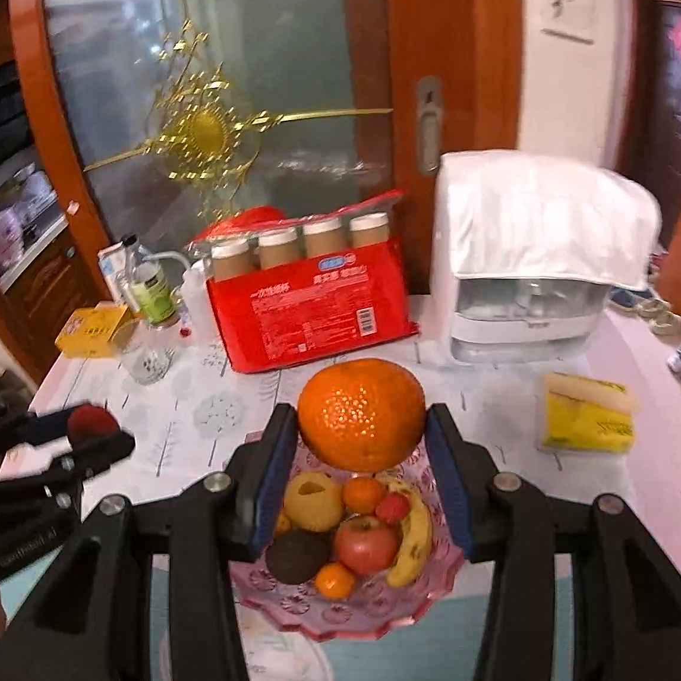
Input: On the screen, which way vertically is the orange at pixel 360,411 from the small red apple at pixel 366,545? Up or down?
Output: up
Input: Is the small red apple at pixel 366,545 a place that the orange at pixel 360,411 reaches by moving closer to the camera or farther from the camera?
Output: farther
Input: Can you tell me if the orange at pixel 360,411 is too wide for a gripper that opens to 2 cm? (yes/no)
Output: yes
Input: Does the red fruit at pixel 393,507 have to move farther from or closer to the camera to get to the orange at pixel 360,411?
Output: closer
